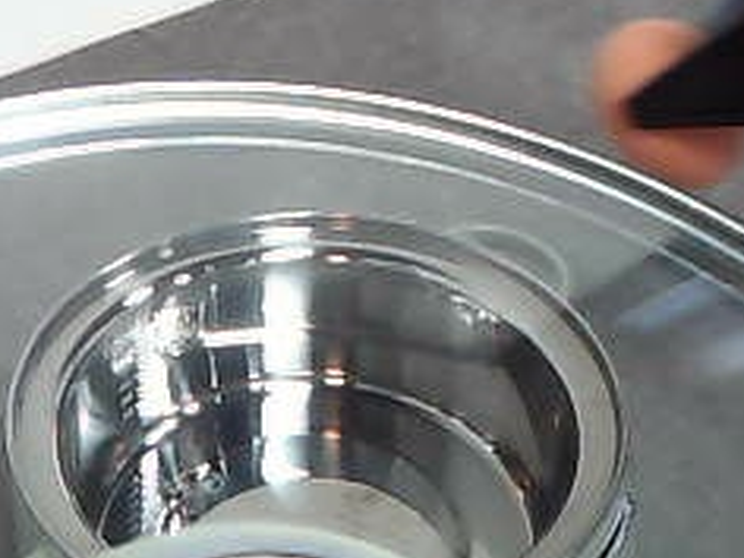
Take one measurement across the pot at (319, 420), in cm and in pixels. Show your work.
Actual size ~ 23.4 cm
Edges: (8, 405), (628, 435)
Size in pixels = sqrt((628 - 8)**2 + (435 - 405)**2) = 621 px
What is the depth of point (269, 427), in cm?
60.0
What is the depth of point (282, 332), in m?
0.572
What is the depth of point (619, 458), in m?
0.530
